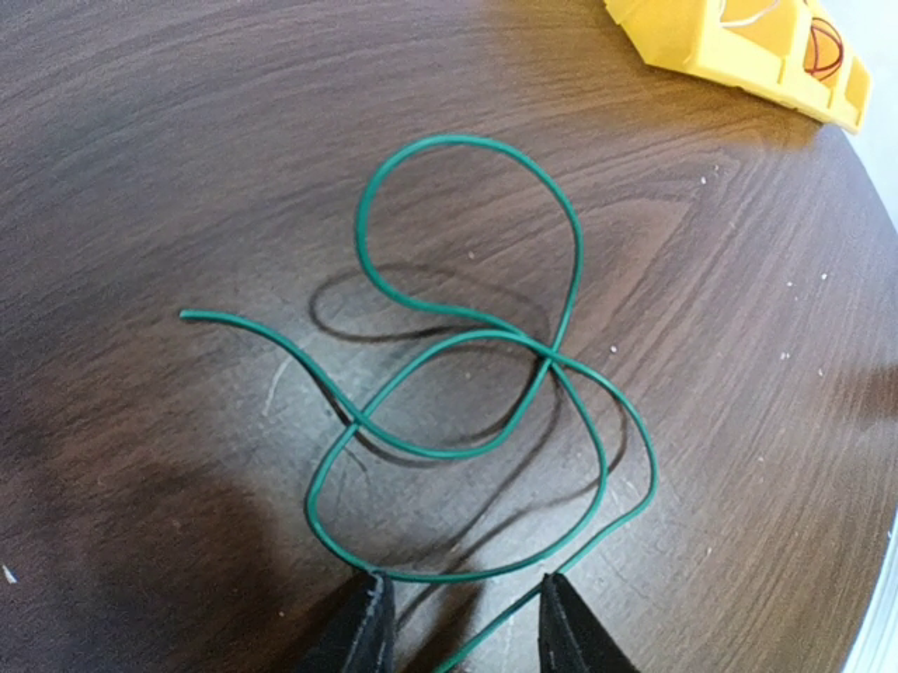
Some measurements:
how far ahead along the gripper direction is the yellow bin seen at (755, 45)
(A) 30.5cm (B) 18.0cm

B

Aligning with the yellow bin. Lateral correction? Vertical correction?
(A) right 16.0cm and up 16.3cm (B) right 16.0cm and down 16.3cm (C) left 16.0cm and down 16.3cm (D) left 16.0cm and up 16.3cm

A

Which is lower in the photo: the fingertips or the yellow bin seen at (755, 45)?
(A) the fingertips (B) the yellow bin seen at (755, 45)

A

